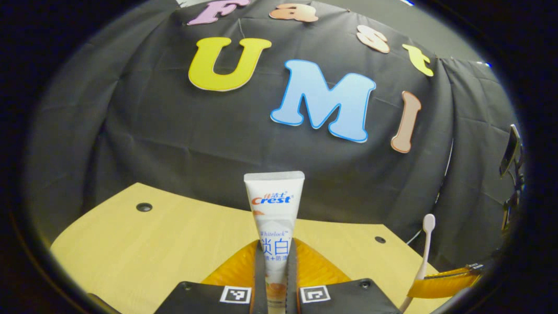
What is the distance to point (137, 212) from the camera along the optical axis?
0.34 metres

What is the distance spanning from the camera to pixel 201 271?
240mm

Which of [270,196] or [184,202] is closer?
[270,196]

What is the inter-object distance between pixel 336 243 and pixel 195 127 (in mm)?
653

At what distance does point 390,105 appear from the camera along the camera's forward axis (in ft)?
1.80

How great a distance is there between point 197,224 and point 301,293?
452mm

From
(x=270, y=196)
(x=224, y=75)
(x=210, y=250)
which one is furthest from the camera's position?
(x=224, y=75)

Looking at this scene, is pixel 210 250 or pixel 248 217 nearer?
pixel 210 250

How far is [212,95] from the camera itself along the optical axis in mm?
489

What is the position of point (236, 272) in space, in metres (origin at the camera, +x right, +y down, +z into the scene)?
(-0.025, 0.078, 0.075)

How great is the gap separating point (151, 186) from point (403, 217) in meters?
1.16

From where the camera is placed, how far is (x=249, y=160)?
0.55 meters

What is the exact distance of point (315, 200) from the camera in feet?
1.96

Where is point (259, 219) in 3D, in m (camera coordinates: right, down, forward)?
(-0.012, 0.042, 0.093)

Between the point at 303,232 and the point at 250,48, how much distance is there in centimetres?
74.0

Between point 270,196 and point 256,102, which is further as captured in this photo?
point 256,102

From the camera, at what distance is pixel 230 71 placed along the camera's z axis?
0.48 meters

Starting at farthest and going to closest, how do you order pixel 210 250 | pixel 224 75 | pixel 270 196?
pixel 224 75 > pixel 210 250 > pixel 270 196

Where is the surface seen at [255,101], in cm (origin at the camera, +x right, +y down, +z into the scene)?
(-7.4, -20.4, 51.2)

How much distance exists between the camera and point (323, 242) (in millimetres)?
470

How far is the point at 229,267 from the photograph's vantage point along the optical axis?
0.265 ft

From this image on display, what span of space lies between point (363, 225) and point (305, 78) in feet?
2.41

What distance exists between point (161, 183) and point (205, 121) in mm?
329
